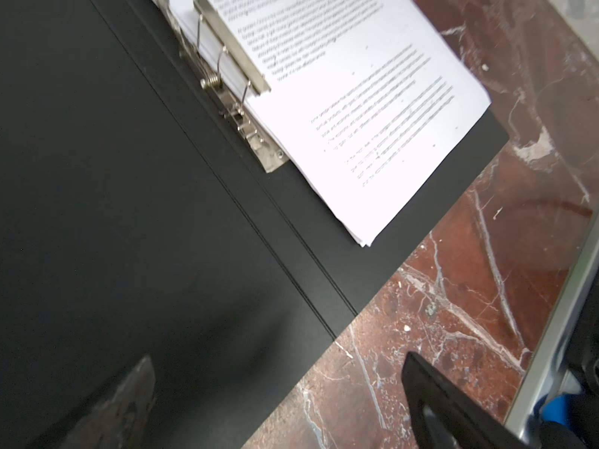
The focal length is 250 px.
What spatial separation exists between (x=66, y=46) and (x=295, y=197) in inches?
6.49

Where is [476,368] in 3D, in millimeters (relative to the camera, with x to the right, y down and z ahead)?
(126, 98, 195)

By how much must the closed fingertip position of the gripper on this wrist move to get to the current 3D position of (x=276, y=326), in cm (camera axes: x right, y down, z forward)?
(-0.5, 0.6, 5.6)

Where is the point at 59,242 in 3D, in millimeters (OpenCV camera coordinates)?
(-124, 9, 120)

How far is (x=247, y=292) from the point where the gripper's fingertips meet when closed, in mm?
60

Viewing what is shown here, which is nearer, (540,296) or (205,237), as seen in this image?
(205,237)

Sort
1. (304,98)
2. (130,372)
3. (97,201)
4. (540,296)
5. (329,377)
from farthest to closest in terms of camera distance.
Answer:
(540,296), (304,98), (329,377), (97,201), (130,372)

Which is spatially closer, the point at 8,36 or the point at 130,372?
the point at 130,372

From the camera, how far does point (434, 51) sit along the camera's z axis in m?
0.25

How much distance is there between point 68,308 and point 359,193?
0.600ft

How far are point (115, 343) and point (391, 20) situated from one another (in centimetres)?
31.7

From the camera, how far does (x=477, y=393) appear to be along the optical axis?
0.19 metres

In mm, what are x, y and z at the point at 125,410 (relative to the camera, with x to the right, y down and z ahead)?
(-55, 55, 75)

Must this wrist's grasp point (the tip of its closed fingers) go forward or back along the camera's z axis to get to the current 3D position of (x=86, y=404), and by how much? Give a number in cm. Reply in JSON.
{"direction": "back", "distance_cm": 3.0}

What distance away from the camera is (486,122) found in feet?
0.85

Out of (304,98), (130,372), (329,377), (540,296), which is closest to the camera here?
(130,372)

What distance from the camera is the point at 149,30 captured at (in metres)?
0.16

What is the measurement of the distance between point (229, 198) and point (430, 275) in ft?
0.51

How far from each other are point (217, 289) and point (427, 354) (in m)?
0.15

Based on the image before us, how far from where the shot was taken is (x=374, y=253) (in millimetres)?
184

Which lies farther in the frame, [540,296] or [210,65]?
[540,296]

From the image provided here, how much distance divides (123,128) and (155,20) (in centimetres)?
8.0

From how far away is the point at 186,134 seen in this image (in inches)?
6.07

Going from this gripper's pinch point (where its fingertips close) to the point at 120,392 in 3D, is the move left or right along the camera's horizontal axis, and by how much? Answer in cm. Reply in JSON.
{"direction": "left", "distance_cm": 4.5}

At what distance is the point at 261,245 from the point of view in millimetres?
157

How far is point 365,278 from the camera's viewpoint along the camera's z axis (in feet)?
0.58

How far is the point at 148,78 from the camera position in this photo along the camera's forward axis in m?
0.15
